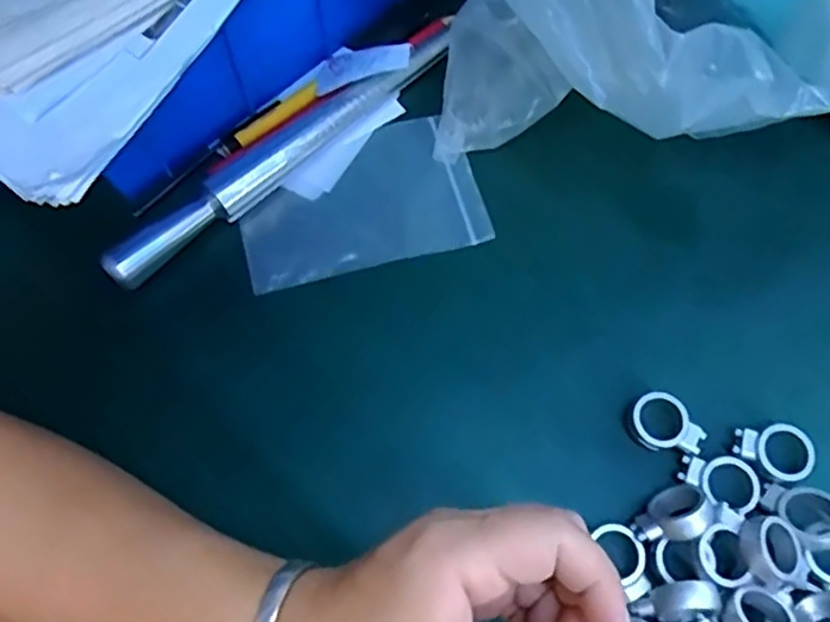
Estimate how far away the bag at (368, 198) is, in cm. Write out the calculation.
Endpoints: (240, 229), (473, 174)
Physical size ~ 12.4 cm
Size in pixels = sqrt((473 - 240)**2 + (229 - 174)**2) = 239 px
Focal length ~ 700 px
Distance from the camera = focal length * physical size / size in pixels = 700 * 12.4 / 239 = 36.3 cm
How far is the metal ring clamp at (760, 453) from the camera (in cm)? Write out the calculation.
Endpoints: (732, 451), (816, 451)
Physical size ~ 3.8 cm
Size in pixels = 816 - 732 = 84 px
Distance from the camera = focal length * physical size / size in pixels = 700 * 3.8 / 84 = 31.7 cm
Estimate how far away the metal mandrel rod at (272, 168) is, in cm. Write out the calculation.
Endpoints: (115, 281), (446, 20)
Physical size ~ 21.8 cm
Size in pixels = sqrt((446 - 115)**2 + (281 - 20)**2) = 422 px
Distance from the camera = focal length * physical size / size in pixels = 700 * 21.8 / 422 = 36.2 cm
